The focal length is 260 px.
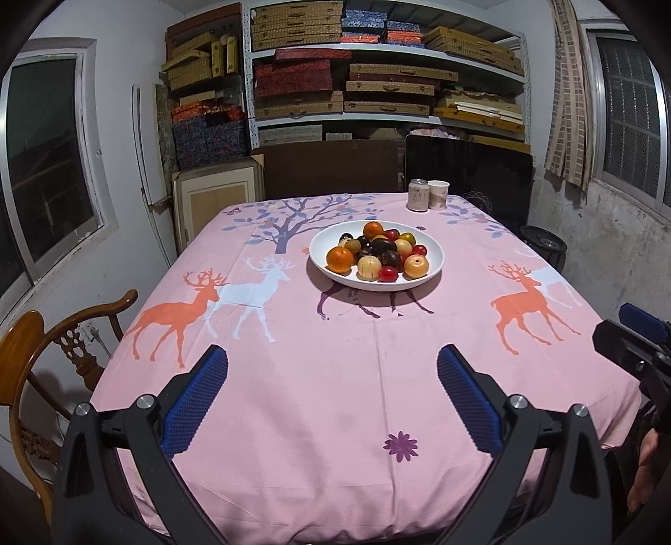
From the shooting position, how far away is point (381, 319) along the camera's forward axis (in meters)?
0.369

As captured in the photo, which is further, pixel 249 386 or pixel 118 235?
pixel 118 235

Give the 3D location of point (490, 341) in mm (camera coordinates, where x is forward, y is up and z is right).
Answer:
(310, -94, 228)

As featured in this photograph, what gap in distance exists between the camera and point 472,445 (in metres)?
0.192

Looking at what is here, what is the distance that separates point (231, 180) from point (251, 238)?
1054mm

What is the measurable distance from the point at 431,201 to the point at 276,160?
1070 millimetres

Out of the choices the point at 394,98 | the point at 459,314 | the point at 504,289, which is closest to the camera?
the point at 459,314

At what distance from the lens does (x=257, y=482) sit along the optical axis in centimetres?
17.6

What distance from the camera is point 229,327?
14.00 inches

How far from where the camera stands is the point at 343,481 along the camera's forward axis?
179 millimetres

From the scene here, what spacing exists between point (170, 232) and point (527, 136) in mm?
2713

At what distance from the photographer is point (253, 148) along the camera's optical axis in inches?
56.29

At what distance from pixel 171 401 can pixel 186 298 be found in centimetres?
39.5

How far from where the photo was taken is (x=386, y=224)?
1.910 ft

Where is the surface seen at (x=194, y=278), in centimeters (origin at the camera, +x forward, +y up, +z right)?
(45.4, -0.4, -26.7)

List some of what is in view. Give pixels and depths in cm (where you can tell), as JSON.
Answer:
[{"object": "white plate", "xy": [434, 260]}, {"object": "wooden chair", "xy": [38, 348]}, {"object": "paper cup", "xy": [437, 194], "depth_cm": 71.4}]

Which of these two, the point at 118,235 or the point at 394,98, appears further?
the point at 394,98

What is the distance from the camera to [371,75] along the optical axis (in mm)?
1219
